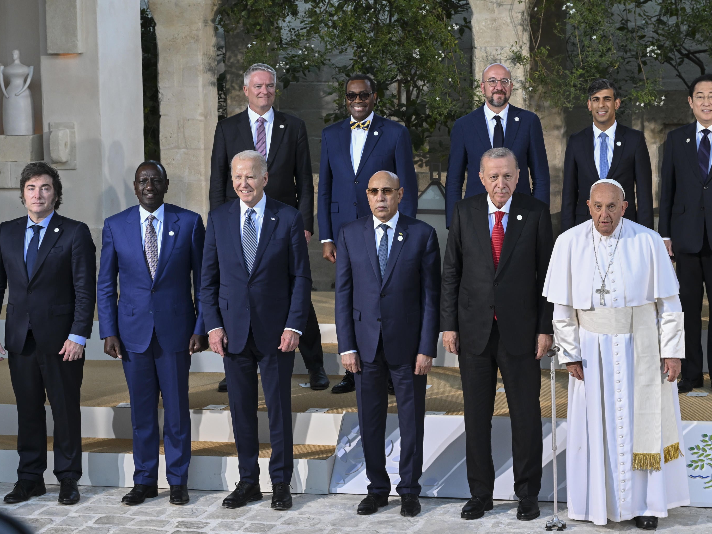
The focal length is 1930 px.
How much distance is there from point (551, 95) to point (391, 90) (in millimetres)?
5308

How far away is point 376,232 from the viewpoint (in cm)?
874

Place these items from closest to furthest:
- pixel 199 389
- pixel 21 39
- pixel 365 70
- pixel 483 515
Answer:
pixel 483 515 < pixel 199 389 < pixel 21 39 < pixel 365 70

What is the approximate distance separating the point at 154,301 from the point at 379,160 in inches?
58.6

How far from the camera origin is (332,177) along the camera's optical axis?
10.1 metres

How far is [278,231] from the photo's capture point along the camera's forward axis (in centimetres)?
893

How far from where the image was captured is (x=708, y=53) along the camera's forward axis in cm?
1778

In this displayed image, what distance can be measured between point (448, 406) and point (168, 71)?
715 centimetres

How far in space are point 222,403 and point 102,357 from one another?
2477mm

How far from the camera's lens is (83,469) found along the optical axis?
32.2 ft

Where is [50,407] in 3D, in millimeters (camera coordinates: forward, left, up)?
(9757, 1538, -708)

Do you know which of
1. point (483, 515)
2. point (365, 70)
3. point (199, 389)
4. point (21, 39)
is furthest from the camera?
point (365, 70)

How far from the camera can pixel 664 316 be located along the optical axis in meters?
8.21

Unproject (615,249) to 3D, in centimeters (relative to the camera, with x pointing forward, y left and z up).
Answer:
(820, -110, 7)

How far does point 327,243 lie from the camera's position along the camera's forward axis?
10.0 metres

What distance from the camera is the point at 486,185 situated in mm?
8451

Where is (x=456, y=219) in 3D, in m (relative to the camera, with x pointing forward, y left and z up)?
(8.59, -0.45, 0.21)

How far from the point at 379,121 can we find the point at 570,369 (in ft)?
6.95

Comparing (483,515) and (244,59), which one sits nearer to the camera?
(483,515)

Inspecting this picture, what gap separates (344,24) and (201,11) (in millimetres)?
1320

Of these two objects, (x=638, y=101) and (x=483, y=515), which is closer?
(x=483, y=515)

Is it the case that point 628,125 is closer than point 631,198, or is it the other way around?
point 631,198

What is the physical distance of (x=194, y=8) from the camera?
16.4 m
